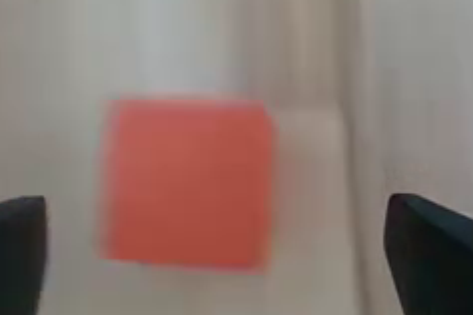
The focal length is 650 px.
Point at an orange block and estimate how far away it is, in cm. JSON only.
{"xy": [188, 146], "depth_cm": 11.4}
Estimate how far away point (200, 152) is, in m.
0.113
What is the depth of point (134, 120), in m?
0.116
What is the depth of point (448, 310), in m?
0.087
